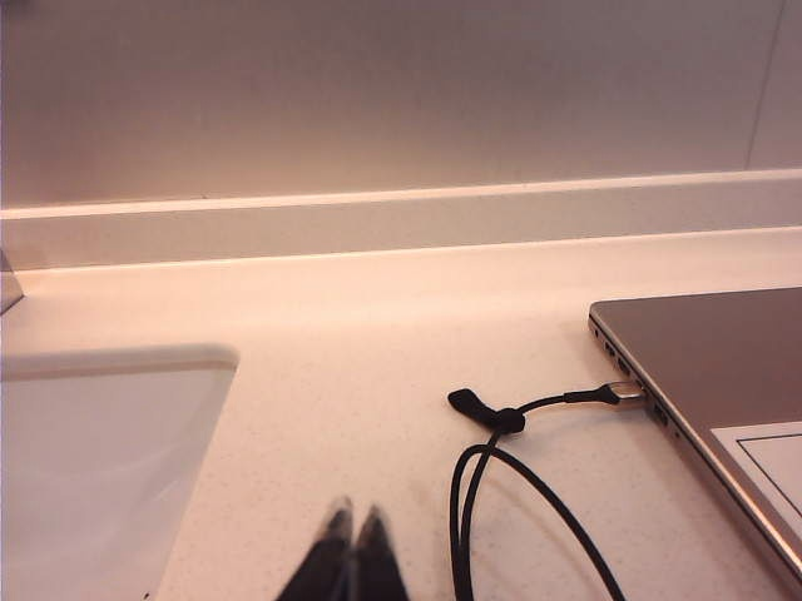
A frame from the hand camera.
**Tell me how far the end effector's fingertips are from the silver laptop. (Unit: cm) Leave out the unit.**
27.0

